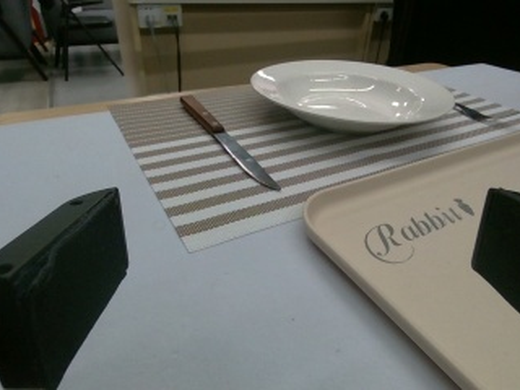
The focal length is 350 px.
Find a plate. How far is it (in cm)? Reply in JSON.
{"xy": [351, 91], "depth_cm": 44.0}
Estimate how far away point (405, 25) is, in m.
1.52
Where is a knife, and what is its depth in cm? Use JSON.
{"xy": [231, 142], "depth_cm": 32.4}
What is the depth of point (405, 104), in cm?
39.4
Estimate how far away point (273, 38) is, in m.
1.68
